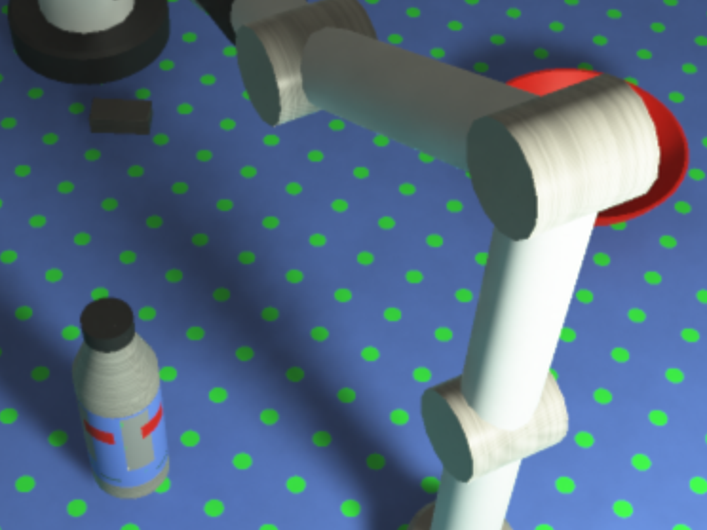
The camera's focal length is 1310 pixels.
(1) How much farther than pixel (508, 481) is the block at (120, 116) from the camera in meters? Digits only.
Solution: 0.333
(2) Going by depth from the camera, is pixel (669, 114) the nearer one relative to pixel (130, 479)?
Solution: No.
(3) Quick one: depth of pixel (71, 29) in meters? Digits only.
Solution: 1.071
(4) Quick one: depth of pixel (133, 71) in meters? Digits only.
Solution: 1.086
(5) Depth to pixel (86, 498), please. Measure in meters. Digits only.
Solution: 0.834
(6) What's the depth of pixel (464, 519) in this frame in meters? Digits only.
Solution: 0.729
